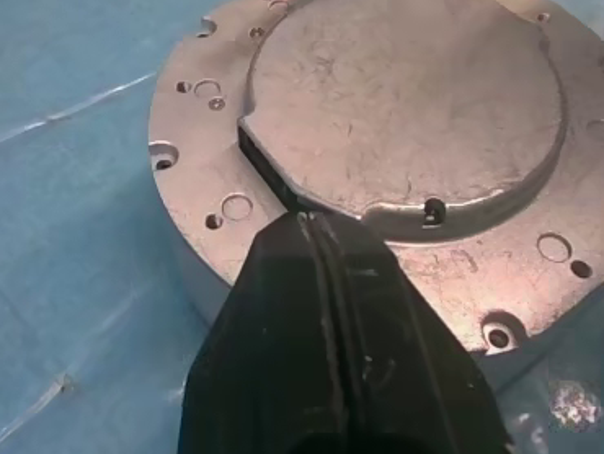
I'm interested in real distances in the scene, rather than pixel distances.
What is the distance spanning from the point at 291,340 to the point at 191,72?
0.081 m

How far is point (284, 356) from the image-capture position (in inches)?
2.56

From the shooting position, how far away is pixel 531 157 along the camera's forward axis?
114 millimetres

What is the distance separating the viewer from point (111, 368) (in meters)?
0.127

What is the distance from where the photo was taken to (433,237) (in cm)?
11.1

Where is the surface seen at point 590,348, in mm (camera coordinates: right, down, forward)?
(57, 24, 136)

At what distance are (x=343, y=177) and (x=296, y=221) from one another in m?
0.013

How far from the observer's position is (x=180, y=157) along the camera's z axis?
11.9 cm

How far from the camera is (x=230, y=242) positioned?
110 millimetres

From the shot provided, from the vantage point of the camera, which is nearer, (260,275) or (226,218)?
(260,275)

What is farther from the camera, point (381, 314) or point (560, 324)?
point (560, 324)

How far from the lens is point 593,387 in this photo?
13.1 centimetres

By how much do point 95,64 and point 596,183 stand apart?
134mm

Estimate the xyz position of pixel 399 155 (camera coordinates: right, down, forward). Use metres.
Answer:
(0.017, -0.012, 0.113)

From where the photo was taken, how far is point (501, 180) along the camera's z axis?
0.111 meters

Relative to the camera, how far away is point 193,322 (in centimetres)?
13.4

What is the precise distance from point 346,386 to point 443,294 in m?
0.046

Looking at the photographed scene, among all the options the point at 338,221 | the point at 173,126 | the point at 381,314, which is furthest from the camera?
the point at 173,126

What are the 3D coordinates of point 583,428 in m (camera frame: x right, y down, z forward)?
(0.051, 0.037, 0.126)

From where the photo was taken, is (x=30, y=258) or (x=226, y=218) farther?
(x=30, y=258)

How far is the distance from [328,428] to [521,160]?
7.1 centimetres

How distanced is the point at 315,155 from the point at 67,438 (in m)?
0.069

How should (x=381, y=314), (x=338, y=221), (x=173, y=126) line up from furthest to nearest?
1. (x=173, y=126)
2. (x=338, y=221)
3. (x=381, y=314)
